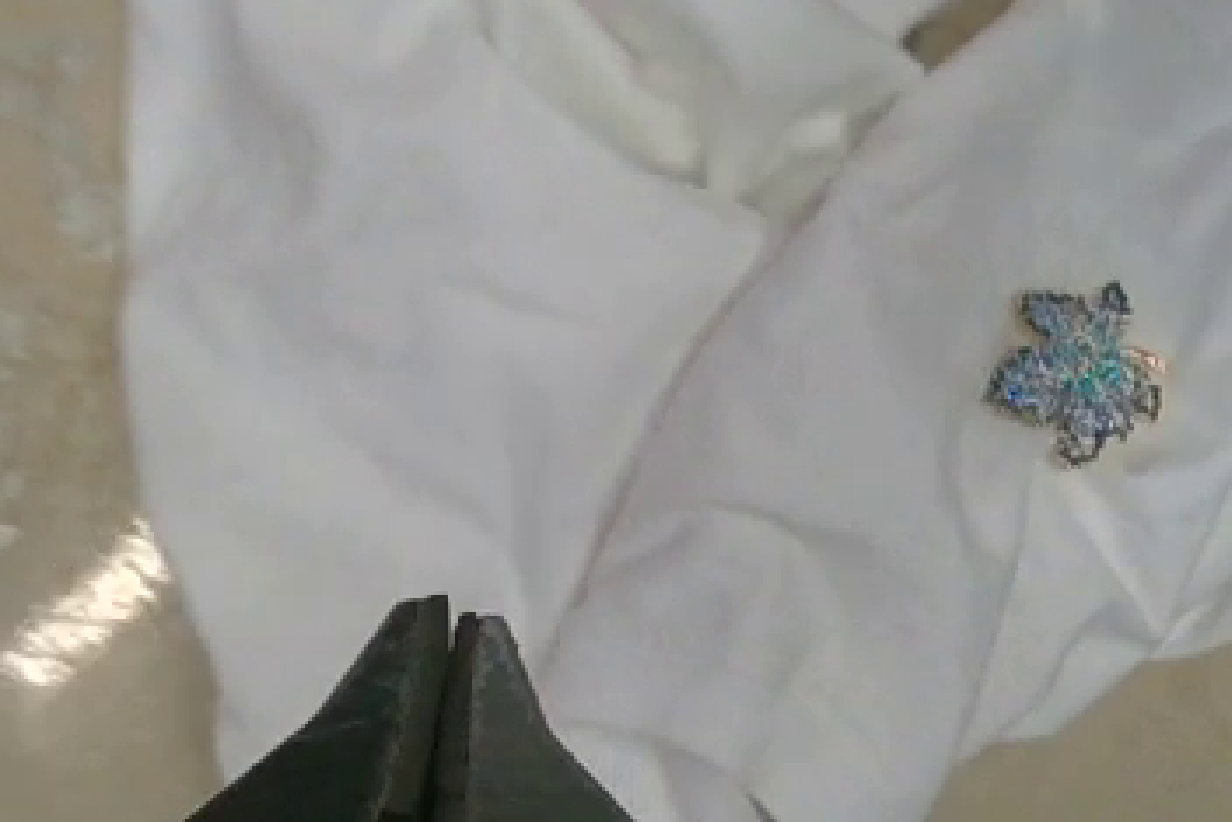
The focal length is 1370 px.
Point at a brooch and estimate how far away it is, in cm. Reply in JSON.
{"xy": [1083, 383], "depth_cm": 31.5}
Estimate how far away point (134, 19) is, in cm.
32.5
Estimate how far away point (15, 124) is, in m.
0.327
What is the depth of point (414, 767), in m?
0.098
